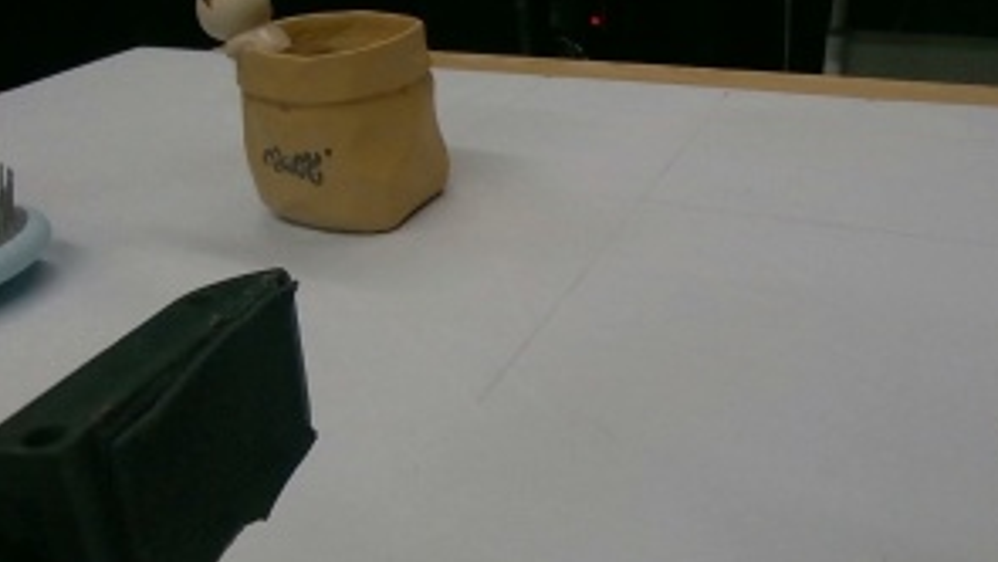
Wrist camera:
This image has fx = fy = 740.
Exceeds 5.6 in in width: the tan sack-shaped pot? Reply YES or NO.

NO.

What depth does the camera see the tan sack-shaped pot at in inches? Digits only.

11.3

